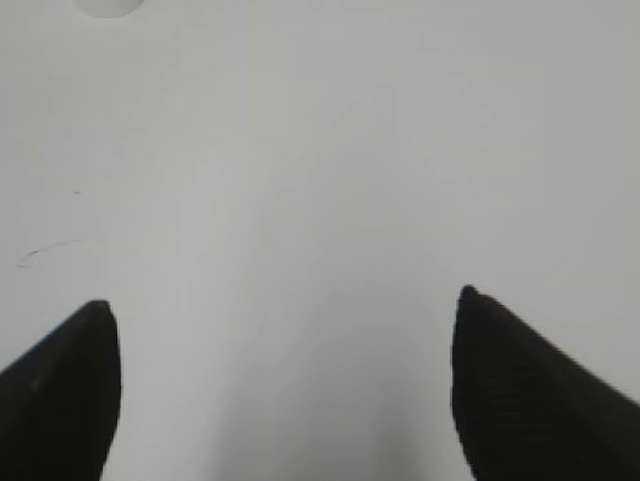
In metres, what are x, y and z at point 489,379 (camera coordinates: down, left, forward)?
(0.022, -0.027, 0.106)

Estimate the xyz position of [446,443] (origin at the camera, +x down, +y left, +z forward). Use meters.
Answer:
(0.105, -0.065, 0.342)

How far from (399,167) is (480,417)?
0.329 meters

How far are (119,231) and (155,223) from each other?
22 millimetres

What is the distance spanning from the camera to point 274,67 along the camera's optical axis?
46.5 cm

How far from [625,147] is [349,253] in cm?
21.8

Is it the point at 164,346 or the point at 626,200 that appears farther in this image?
the point at 626,200

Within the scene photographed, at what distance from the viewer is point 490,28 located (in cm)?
50.9

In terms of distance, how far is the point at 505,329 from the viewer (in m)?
0.106

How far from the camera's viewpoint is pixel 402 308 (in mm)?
379

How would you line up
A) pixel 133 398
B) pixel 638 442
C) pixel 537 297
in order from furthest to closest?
1. pixel 537 297
2. pixel 133 398
3. pixel 638 442

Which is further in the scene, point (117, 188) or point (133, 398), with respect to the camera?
point (117, 188)

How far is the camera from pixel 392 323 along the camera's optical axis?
0.373 meters

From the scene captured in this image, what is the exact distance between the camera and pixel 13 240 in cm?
37.4

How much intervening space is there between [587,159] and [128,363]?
1.077 ft

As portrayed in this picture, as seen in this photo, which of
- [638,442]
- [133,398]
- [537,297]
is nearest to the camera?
[638,442]

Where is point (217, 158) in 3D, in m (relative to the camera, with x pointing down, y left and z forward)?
(-0.054, 0.068, 0.419)

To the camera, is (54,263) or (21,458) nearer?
(21,458)

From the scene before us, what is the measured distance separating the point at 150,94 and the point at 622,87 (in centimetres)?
34.8

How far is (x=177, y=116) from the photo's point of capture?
17.07 inches

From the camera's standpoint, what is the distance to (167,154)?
1.366 feet

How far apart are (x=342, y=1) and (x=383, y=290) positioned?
0.256 metres

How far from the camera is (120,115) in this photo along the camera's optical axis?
0.429m
